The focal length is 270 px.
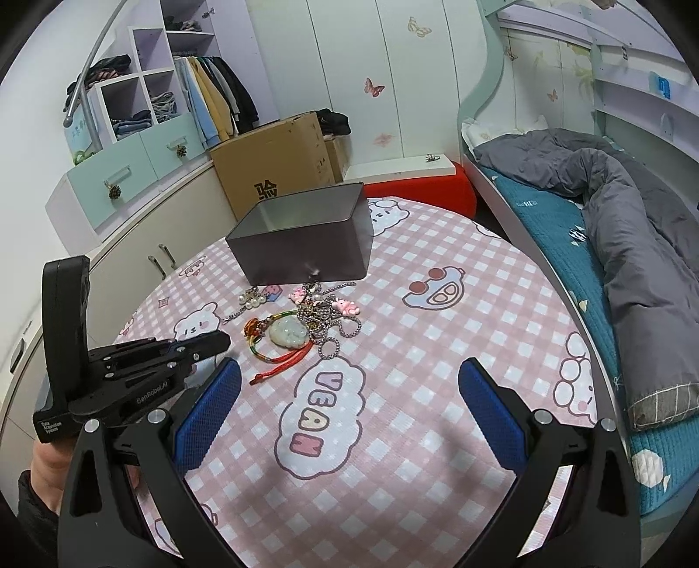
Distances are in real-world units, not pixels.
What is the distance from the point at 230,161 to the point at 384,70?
3.431ft

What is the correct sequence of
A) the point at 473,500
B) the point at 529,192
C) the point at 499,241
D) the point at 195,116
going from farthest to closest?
the point at 195,116
the point at 529,192
the point at 499,241
the point at 473,500

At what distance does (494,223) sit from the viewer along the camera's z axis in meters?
1.456

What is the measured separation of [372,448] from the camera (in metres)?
0.147

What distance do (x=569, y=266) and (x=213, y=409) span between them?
819mm

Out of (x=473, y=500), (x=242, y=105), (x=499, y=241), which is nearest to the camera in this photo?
(x=473, y=500)

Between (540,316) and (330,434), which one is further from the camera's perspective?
(540,316)

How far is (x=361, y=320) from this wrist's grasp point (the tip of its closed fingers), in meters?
0.102

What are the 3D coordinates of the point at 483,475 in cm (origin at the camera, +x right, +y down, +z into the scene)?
(7.9, 11.2, 11.4)

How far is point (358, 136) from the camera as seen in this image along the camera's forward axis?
151.8cm

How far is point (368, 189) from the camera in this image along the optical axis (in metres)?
1.410

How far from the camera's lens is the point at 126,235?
63.1 centimetres

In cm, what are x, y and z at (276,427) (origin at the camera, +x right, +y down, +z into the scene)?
(-5.2, 10.2, 17.0)

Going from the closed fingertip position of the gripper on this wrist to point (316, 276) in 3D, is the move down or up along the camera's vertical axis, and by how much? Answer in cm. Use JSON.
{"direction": "up", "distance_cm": 4.5}

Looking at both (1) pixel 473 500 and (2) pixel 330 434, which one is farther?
(2) pixel 330 434

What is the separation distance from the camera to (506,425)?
6.7 cm

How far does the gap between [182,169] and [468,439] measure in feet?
4.316

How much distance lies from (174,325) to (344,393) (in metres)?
0.239

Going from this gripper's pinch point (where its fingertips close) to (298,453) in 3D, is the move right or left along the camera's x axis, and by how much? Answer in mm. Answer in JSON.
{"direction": "left", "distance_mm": 35}

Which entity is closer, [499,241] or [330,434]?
[330,434]

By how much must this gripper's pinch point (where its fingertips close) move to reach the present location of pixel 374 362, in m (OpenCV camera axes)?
(0.018, 0.022, 0.067)

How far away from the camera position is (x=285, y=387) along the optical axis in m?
0.196

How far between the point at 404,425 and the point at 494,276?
6.38 inches

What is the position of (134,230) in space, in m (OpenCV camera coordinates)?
(-0.696, -0.178, 0.663)

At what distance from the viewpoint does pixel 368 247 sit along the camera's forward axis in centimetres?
29.0

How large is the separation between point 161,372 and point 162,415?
8.3 cm

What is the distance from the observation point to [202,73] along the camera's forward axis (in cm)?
89.4
